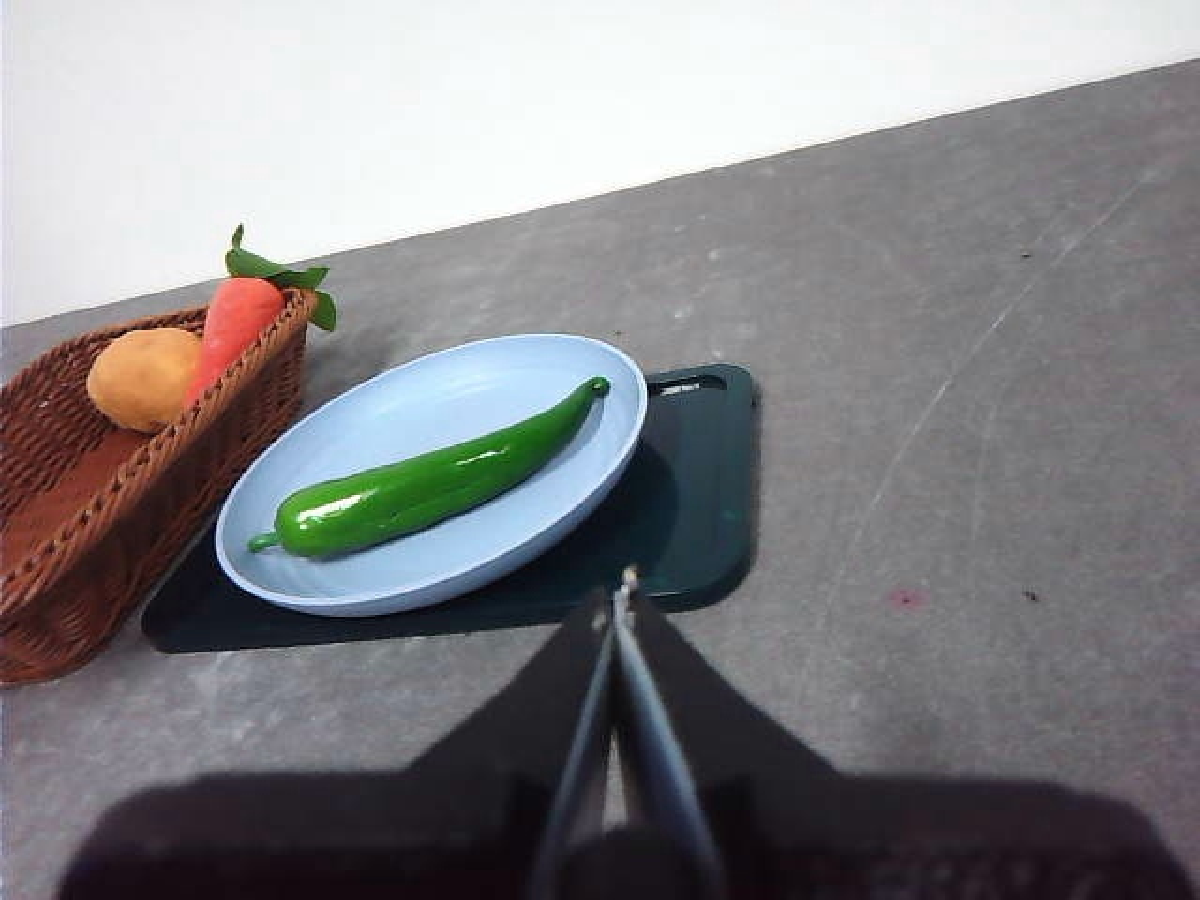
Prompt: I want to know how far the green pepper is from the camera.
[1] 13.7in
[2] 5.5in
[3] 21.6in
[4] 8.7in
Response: [1] 13.7in

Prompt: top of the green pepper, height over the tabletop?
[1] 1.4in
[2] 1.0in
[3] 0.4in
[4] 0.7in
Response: [1] 1.4in

